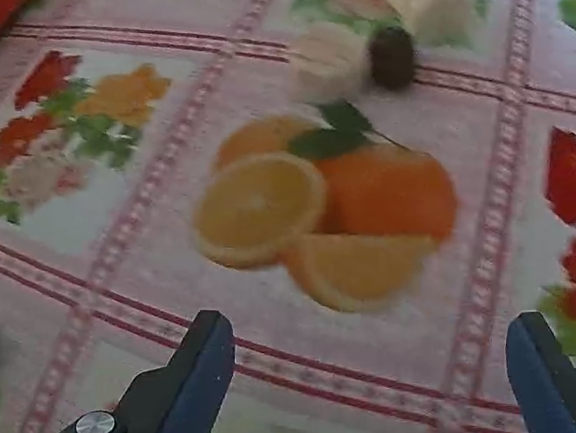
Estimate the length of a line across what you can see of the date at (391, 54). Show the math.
Actual size ≈ 2.6 cm
Opposite edges: (391, 25), (393, 92)
Apparent size = √((393 - 391)² + (92 - 25)²) = 67 px
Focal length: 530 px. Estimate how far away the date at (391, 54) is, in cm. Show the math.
Distance from the camera = focal length × actual size / apparent size = 530 × 2.6 / 67 = 20.6 cm
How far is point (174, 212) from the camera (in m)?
0.177
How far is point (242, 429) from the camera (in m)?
0.135
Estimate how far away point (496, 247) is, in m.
0.164
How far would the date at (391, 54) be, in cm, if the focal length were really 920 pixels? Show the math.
Distance from the camera = focal length × actual size / apparent size = 920 × 2.6 / 67 = 35.7 cm
